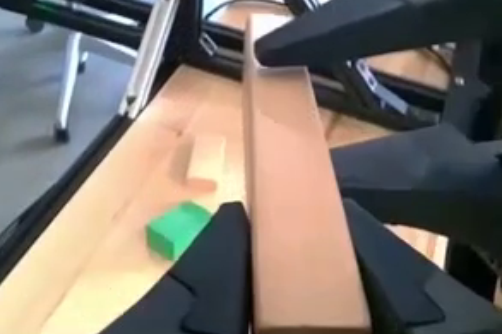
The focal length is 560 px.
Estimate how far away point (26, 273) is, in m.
0.442
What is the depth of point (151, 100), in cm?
60.6
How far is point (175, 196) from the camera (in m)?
0.513
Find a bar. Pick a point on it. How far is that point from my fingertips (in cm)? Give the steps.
Where the fingertips would meet: at (283, 226), depth ≈ 10.9 cm
Bar: at (304, 252), depth ≈ 8.1 cm
Forward = object depth − fingertip depth = 8.1 − 10.9 = -2.8 cm
Right of the fingertips ≈ 0.0 cm
Down from the fingertips ≈ -0.1 cm
Total distance = √(forward² + right² + down²) = √((-2.8)² + 0.0² + (-0.1)²) = 2.8 cm
